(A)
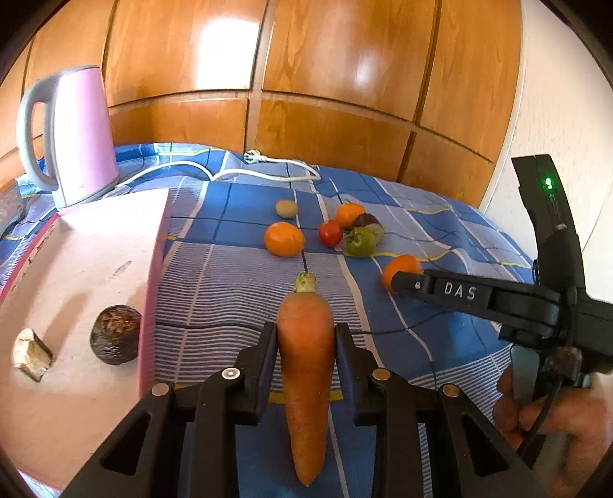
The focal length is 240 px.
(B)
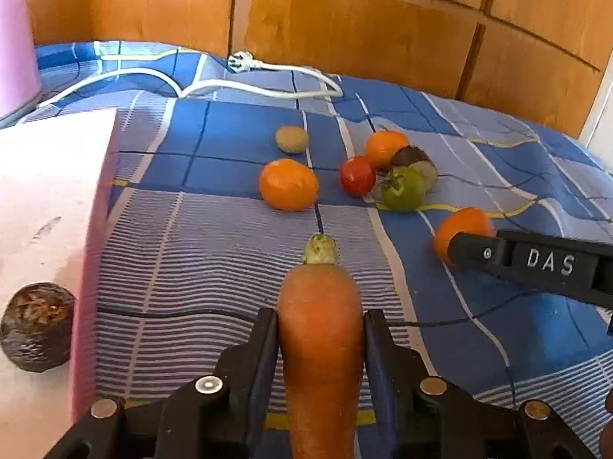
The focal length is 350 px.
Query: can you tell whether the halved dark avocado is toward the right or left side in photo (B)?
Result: left
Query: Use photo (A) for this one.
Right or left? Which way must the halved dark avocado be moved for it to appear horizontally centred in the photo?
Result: right
